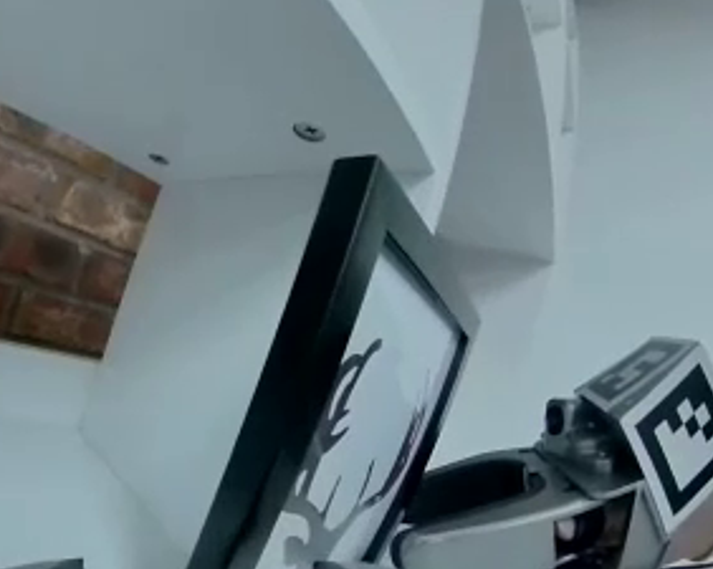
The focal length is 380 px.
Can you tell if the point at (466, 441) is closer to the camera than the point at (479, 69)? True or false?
False
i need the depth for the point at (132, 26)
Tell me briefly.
I'd say 118 millimeters.
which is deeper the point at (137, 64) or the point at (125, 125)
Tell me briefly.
It would be the point at (125, 125).
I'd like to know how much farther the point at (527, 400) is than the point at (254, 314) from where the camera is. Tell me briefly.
563 millimeters, approximately.
